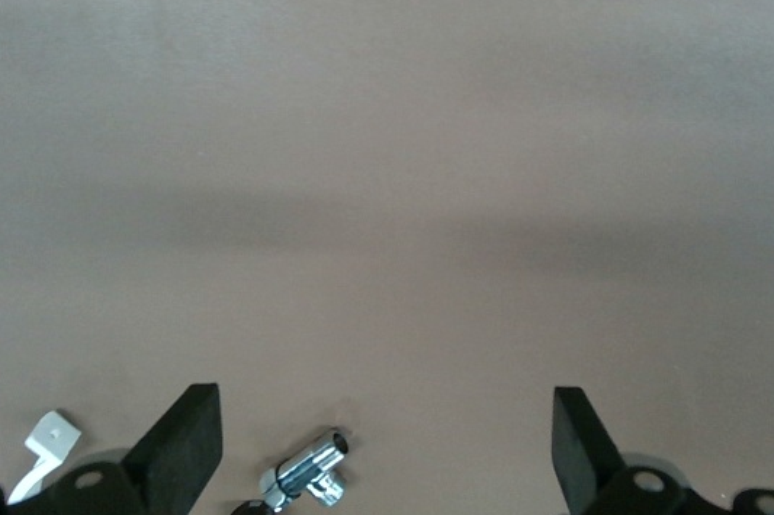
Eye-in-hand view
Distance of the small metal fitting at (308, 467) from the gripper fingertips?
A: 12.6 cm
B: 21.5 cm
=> B
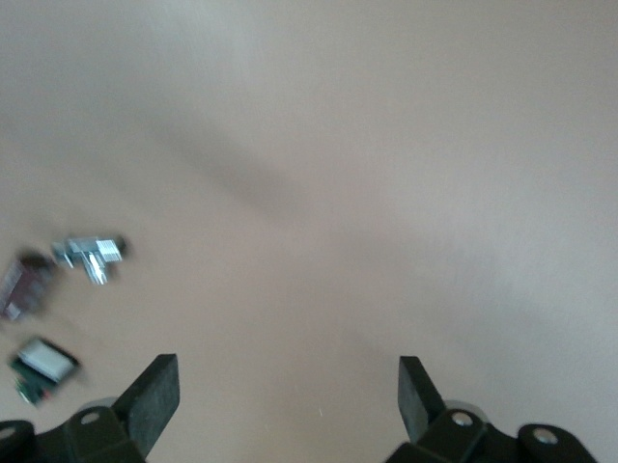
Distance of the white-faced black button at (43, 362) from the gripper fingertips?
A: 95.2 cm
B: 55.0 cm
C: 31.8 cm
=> C
